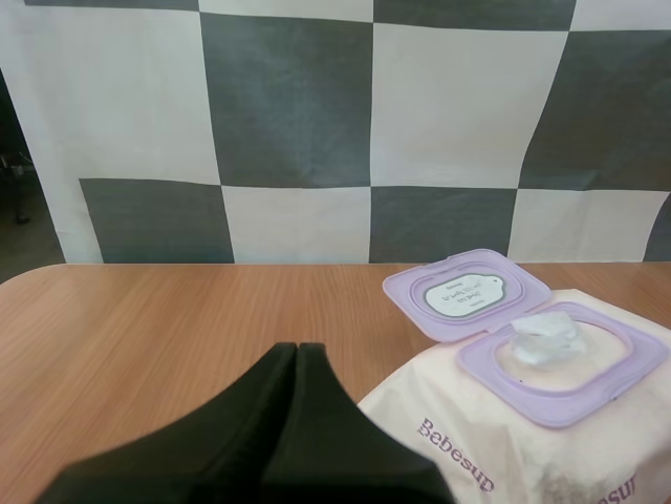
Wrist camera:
1. What's the distance to the pack seen at (525, 436) from the camera position (meters)?
0.186 m
2. Report the depth value at the surface at (507, 165). Report lengths in meters.
0.403 m
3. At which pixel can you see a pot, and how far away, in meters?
Not in view
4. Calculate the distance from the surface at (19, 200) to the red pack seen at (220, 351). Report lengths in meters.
Not found
